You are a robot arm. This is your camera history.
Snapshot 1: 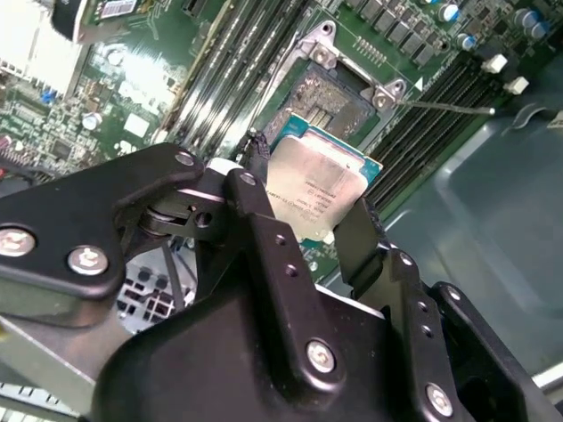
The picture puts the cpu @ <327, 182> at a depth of 149 mm.
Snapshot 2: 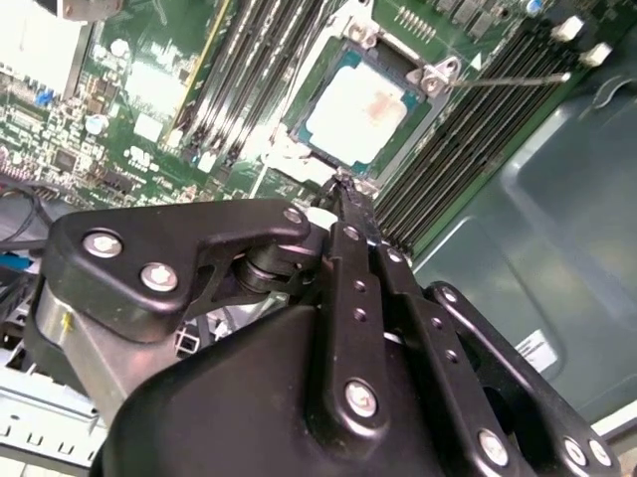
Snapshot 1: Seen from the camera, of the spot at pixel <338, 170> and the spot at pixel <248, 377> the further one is the spot at pixel <338, 170>.
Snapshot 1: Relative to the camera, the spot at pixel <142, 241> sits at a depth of 100 mm.
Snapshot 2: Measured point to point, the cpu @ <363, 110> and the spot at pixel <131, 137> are 133 mm apart.
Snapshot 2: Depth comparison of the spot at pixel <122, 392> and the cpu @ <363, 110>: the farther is the cpu @ <363, 110>.
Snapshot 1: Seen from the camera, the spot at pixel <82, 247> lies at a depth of 65 mm.
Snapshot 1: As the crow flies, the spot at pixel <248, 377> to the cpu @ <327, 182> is 100 mm.
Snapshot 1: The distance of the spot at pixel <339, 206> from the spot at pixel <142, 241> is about 87 mm.
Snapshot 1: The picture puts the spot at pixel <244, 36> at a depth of 200 mm.
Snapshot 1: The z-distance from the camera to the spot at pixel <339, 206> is 157 mm.
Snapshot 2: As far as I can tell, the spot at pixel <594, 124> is 193 mm from the camera.
